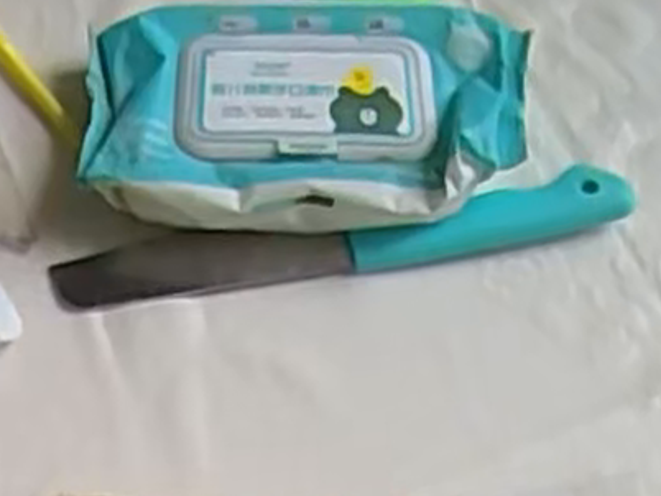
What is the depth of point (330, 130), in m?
0.48
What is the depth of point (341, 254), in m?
0.47
